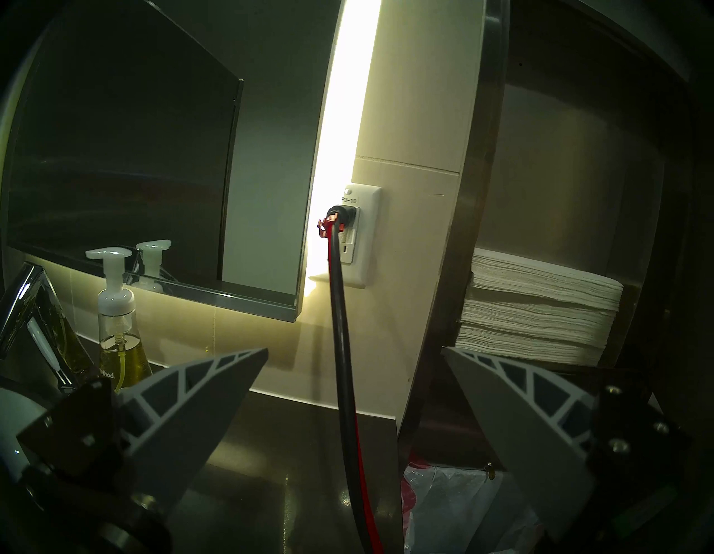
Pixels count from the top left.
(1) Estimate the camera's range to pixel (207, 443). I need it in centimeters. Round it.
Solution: The depth is 7 cm.
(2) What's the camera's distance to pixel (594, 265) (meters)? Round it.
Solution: About 0.40 m.
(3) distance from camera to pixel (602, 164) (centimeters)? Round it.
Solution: Around 36 cm.
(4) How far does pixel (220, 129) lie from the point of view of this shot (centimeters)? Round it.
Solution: Looks like 28 cm.
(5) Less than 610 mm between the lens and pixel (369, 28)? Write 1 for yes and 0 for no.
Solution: 1
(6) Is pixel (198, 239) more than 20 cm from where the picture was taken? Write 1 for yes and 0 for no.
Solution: 1
